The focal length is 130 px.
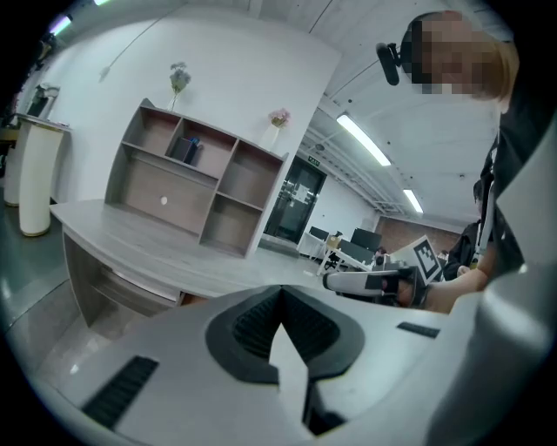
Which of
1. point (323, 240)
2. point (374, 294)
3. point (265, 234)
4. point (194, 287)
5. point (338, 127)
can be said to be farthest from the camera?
point (265, 234)

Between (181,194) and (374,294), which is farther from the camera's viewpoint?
(181,194)

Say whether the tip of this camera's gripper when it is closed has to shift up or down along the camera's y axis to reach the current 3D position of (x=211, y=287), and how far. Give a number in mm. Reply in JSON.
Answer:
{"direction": "down", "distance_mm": 132}

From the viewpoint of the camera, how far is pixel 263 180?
0.698m

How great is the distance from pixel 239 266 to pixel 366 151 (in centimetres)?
299.8

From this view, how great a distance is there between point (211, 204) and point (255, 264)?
0.346m

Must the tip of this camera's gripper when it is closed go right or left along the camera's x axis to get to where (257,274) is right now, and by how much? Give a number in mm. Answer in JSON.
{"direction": "left", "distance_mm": 106}

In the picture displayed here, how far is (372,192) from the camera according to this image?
3711 millimetres

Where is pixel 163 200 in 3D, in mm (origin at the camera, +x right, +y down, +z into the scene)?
(-623, -118, 558)

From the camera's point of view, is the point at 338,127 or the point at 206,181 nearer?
the point at 206,181

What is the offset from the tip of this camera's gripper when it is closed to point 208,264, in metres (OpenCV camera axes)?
(-0.274, 0.099, 0.328)

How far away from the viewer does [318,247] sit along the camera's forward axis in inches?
162.02

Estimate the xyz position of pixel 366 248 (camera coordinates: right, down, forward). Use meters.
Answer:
(1.490, 0.445, 2.025)

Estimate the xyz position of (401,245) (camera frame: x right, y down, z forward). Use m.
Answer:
(4.208, 0.773, 3.605)

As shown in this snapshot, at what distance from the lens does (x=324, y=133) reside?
225.7 centimetres

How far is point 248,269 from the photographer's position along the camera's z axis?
534 mm

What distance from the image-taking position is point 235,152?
58.8cm

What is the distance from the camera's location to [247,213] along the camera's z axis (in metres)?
0.708

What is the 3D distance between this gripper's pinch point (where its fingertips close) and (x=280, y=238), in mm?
3754

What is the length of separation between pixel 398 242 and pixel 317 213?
10.566 feet

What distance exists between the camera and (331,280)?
0.143 m

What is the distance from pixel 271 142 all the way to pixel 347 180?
3.745 metres

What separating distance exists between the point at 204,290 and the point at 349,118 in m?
2.023

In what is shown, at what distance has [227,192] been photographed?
655mm

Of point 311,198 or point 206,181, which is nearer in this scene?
point 206,181

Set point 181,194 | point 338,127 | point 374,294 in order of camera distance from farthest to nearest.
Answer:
point 338,127
point 181,194
point 374,294

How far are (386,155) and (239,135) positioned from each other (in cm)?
212.4
